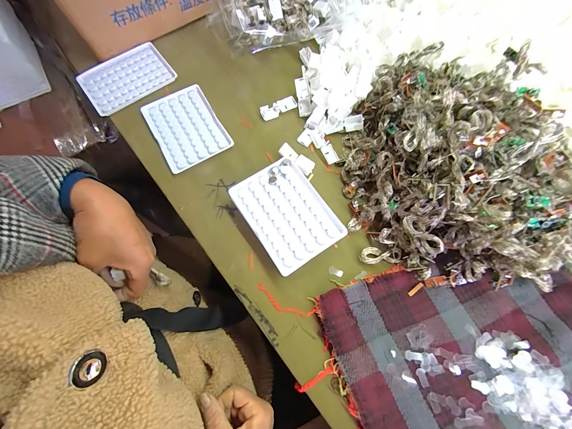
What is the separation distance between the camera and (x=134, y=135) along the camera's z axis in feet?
1.32

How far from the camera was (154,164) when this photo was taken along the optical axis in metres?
0.38

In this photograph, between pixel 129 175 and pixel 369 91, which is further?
pixel 129 175

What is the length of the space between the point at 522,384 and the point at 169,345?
1.253 feet

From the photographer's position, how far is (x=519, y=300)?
31.4 cm

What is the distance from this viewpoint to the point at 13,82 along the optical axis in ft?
1.42

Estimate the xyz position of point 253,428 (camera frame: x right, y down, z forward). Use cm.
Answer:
(-3.4, 22.6, 28.5)

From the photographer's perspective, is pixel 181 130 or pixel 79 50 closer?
pixel 181 130

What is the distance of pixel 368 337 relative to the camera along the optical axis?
300 mm

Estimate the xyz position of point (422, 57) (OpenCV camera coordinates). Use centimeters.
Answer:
(19.0, -22.0, 37.8)

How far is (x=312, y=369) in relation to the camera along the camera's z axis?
0.30 m

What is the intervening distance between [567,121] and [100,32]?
0.64m

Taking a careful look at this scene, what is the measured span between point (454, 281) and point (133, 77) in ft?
1.74

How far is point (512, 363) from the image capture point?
287 millimetres

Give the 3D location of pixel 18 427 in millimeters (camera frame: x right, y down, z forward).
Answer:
(-135, 108, 137)

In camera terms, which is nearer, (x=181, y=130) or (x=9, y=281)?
(x=9, y=281)

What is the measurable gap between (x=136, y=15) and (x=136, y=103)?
0.425 feet

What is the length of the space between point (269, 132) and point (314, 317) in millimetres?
266

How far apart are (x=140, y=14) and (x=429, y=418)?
64.1 centimetres

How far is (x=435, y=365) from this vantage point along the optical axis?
0.29 meters

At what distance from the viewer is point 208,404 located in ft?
0.96

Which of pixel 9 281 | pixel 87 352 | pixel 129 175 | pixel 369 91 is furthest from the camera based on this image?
pixel 129 175

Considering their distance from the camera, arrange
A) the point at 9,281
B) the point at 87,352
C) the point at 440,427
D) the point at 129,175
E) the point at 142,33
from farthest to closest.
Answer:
the point at 129,175 → the point at 142,33 → the point at 440,427 → the point at 9,281 → the point at 87,352
